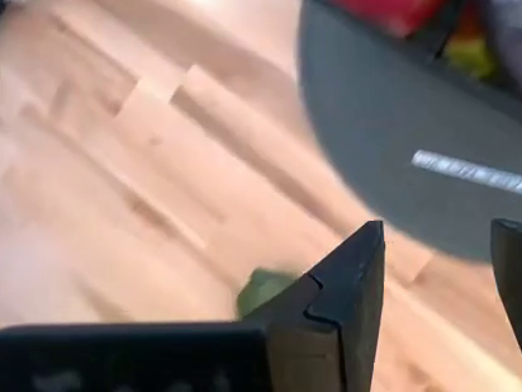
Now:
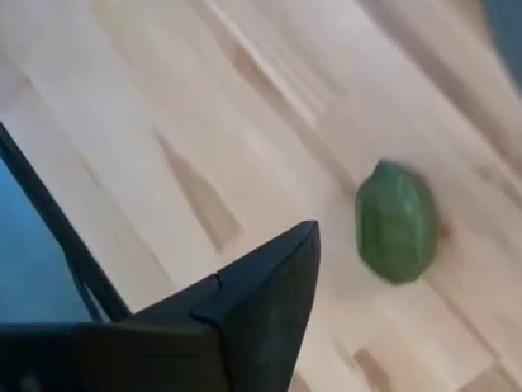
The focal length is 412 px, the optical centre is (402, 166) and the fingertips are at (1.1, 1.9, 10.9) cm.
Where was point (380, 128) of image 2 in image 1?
[255, 240]
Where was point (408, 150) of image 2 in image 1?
[279, 253]
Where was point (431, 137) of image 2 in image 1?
[296, 241]
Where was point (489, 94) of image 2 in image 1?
[334, 200]
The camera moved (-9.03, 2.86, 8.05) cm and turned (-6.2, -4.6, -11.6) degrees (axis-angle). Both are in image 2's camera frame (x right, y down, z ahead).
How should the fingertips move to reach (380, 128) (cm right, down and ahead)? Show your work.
In image 1: (255, 240)
Lens distortion: small
Corrected for the turn = (255, 240) rotated by (6.2, 4.6, 11.6) degrees = (285, 167)
Shift in x = 285 - 380 = -95 px
Pixels from centre = 285 - 402 = -117 px
Depth = (focal length * move right - pixels from centre * move ahead) / shift = (412 * (-9.03) - (-117) * 8.05) / (-95) = (-3720.36 - (-941.85)) / (-95) = -2778.51 / (-95) = 29.2 cm
Right of the camera = (x - centre x) * depth / focal length = (380 - 402) * 29.2 / 412 = -1.6 cm
Down from the camera = (y - centre y) * depth / focal length = (128 - 166) * 29.2 / 412 = -2.7 cm
Offset = (right, down, depth) - fingertips = (-1.6, -2.7, 29.2) - (1.1, 1.9, 10.9) = (-2.7, -4.6, 18.3) cm
Between the fingers? no
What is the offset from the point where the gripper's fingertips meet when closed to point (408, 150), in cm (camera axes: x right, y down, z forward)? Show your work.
In image 1: (279, 253)
Lens distortion: small
Corrected for the turn = (279, 253) rotated by (6.2, 4.6, 11.6) degrees = (306, 184)
Shift in x = 306 - 408 = -102 px
Pixels from centre = 306 - 402 = -96 px
Depth = (focal length * move right - pixels from centre * move ahead) / shift = (412 * (-9.03) - (-96) * 8.05) / (-102) = (-3720.36 - (-772.8)) / (-102) = -2947.56 / (-102) = 28.9 cm
Right of the camera = (x - centre x) * depth / focal length = (408 - 402) * 28.9 / 412 = 0.4 cm
Down from the camera = (y - centre y) * depth / focal length = (150 - 166) * 28.9 / 412 = -1.1 cm
Offset = (right, down, depth) - fingertips = (0.4, -1.1, 28.9) - (1.1, 1.9, 10.9) = (-0.7, -3.0, 18.0) cm
Between the fingers? no
